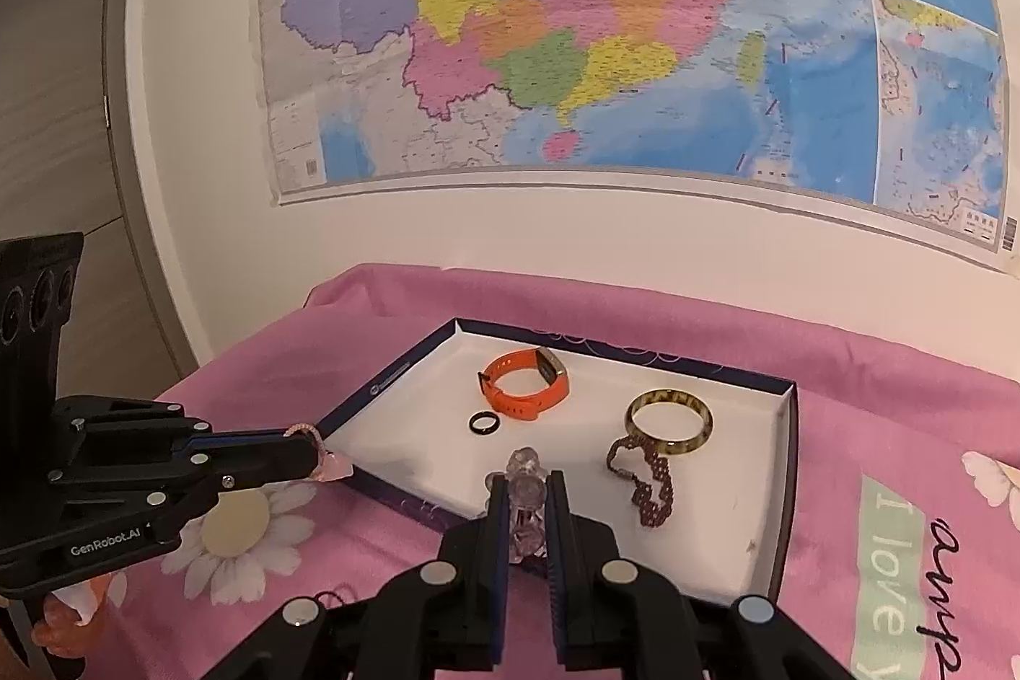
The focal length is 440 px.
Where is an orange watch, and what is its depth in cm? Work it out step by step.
Pixel: (519, 406)
Endpoints: (491, 406), (558, 359)
Apparent size = √((558 - 491)² + (406 - 359)²) = 82 px
Actual size ≈ 6.3 cm
Distance = focal length · actual size / apparent size = 440 · 6.3 / 82 = 33.8 cm
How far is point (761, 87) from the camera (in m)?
0.25
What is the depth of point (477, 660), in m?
0.07
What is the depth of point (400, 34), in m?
0.37
